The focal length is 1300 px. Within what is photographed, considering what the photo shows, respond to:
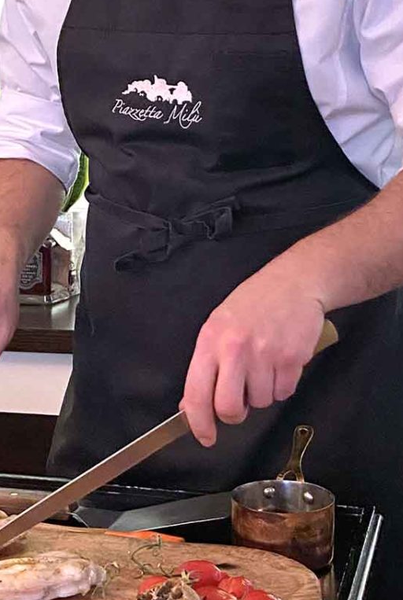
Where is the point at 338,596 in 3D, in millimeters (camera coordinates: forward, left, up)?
(1158, -116, -251)

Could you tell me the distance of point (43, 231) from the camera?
5.48 feet

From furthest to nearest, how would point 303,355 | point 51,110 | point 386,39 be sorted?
point 51,110 → point 386,39 → point 303,355

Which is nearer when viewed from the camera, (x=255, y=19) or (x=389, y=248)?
(x=389, y=248)

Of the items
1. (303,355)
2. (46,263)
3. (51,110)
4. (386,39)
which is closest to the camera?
(303,355)

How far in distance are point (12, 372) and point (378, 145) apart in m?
0.93

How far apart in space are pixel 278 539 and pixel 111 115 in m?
0.60

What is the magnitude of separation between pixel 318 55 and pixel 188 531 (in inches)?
21.9

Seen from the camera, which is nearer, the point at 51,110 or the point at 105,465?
the point at 105,465

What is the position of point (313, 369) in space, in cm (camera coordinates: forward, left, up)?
(153, -13, -8)

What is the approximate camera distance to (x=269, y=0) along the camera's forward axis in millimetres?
1492

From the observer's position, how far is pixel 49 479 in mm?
1483

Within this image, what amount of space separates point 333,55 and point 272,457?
1.53ft

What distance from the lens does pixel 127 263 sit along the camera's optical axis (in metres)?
1.57

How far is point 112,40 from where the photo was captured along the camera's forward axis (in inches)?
61.8

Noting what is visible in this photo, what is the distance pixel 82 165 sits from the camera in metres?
2.63

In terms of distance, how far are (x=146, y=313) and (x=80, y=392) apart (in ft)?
0.49

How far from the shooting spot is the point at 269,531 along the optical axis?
121 cm

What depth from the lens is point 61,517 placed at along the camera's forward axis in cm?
135

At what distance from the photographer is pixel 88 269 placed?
5.45 feet

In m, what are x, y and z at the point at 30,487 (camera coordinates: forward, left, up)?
(1.44, 0.19, -0.20)

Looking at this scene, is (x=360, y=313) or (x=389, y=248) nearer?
(x=389, y=248)

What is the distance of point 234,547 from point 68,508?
0.71 ft
